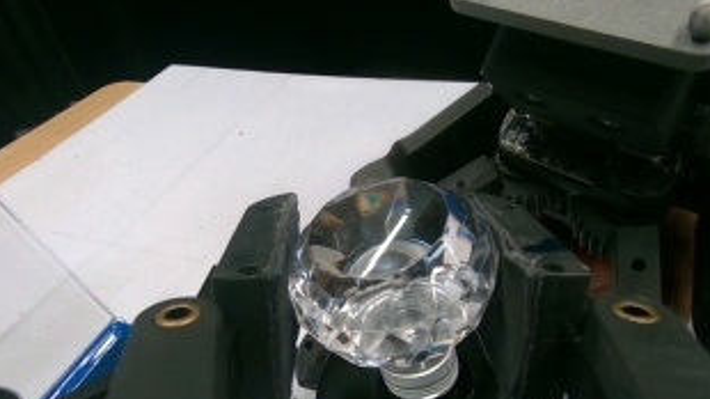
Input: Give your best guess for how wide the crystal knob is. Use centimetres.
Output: 3.4
